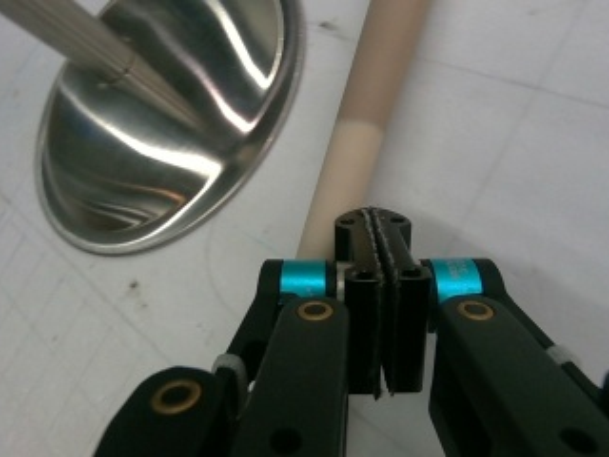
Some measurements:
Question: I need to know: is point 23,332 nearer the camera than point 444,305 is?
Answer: no

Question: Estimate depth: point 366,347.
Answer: 0.072 meters

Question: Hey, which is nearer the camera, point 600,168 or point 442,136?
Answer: point 600,168

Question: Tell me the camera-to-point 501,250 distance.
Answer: 0.103 meters

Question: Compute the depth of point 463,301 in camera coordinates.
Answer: 0.066 meters

